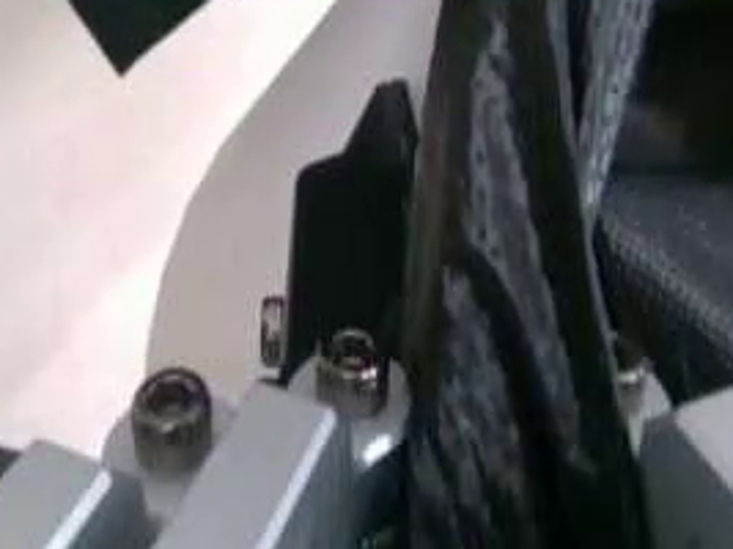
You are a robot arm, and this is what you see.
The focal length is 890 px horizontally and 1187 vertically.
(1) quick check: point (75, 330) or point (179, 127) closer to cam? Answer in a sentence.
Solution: I'd say point (179, 127).
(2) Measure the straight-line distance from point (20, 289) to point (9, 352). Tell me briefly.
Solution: Close to 2.4 in.
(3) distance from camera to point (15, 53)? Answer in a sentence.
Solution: I'd say 16.3 in.
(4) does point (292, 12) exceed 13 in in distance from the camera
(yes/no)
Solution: Yes.
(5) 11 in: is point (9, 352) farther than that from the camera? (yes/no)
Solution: Yes.
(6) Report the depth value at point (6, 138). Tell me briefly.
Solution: Approximately 17.9 in.
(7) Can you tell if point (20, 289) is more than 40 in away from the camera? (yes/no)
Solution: No.
